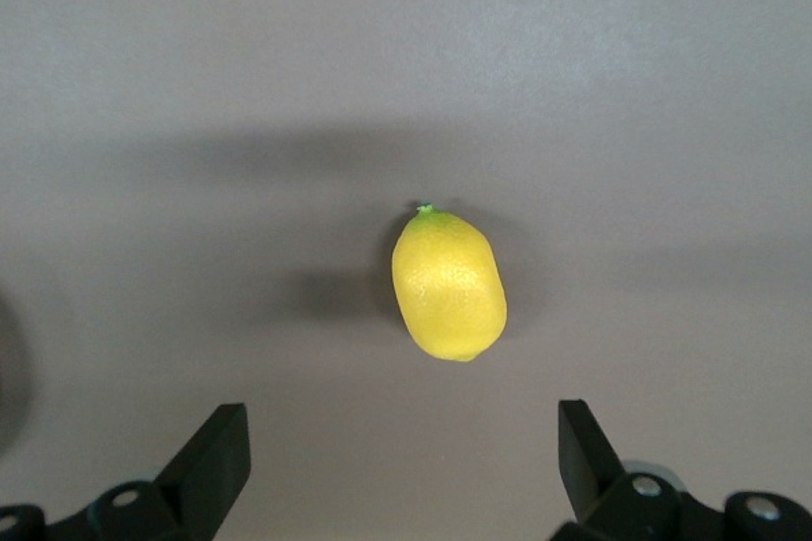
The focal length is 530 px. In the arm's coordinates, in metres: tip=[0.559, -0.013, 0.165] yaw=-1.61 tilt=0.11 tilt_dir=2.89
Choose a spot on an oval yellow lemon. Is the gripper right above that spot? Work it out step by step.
Oval yellow lemon: pixel (448, 282)
Spot straight below the gripper: (421, 280)
Error right in the picture: about 0.015 m
Error up in the picture: about 0.000 m
Picture right, in the arm's axes = (cos(yaw), sin(yaw)) = (cos(-1.61), sin(-1.61)) = (-0.039, -0.999)
Picture up, in the arm's axes = (-sin(yaw), cos(yaw)) = (0.999, -0.039)
Move = error right * picture right + error up * picture up = 0.015 * (-0.039, -0.999) + 0.000 * (0.999, -0.039) = (-0.001, -0.015) m
Goal = tip + move = (0.559, -0.013) + (-0.001, -0.015) = (0.558, -0.028) m
Length of the move = sqrt((-0.001)^2 + (-0.015)^2) = 0.015 m
Lined up (within 0.02 m)? 0.015 < 0.02, so yes
